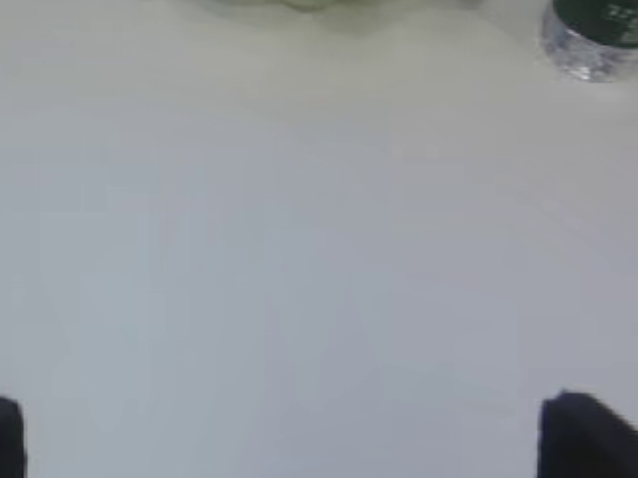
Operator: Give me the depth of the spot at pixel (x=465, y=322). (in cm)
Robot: Somewhere near 40.7 centimetres.
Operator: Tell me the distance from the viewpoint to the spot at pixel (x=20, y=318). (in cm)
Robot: About 37.7 centimetres.
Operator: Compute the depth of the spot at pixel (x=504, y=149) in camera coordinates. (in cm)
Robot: Roughly 46.9 centimetres.
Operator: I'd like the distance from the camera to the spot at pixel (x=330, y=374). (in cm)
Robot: About 38.4 centimetres.
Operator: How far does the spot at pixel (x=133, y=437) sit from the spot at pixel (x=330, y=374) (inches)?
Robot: It comes to 3.2 inches.
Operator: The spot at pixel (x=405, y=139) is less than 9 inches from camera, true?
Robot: No.
